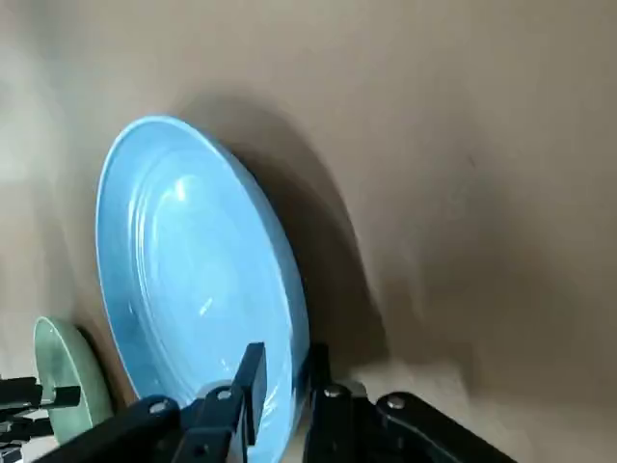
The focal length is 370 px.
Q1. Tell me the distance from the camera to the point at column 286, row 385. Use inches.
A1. Around 6.9 inches.

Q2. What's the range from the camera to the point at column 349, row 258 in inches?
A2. About 5.9 inches from the camera.

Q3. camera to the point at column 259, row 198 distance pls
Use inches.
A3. The depth is 5.9 inches.

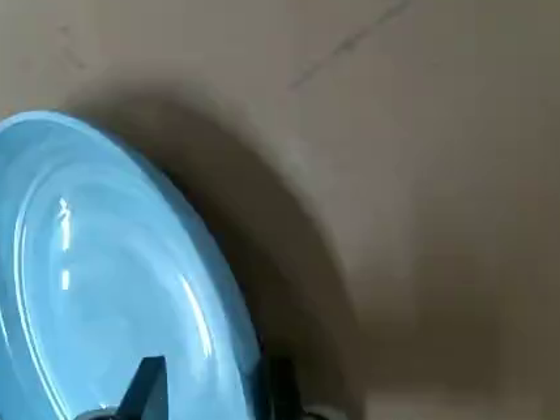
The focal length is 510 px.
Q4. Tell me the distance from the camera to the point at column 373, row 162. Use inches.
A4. Around 5.3 inches.

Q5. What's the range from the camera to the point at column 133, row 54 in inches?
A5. About 7.1 inches from the camera.

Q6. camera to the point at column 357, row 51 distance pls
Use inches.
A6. The depth is 5.2 inches.

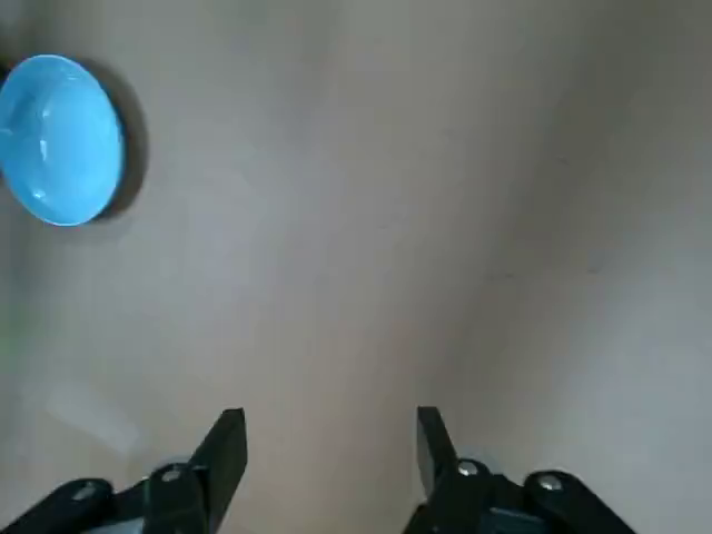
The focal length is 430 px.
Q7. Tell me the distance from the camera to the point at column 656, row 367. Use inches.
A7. Around 15.3 inches.

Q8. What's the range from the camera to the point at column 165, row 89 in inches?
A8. About 18.9 inches from the camera.

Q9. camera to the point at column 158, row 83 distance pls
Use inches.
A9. The depth is 19.0 inches.

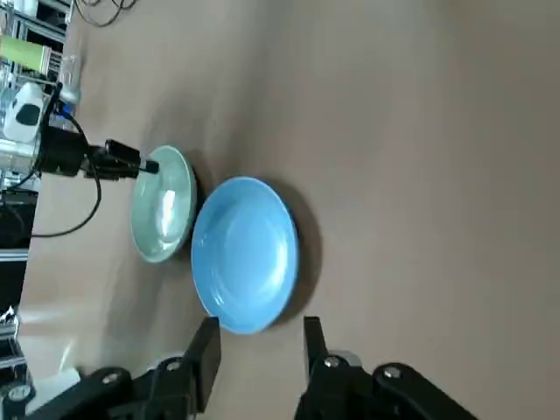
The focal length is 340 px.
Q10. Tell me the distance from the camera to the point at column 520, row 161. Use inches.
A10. Around 10.5 inches.

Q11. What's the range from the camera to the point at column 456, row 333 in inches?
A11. About 11.3 inches from the camera.

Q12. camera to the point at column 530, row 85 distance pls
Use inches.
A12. The depth is 10.5 inches.

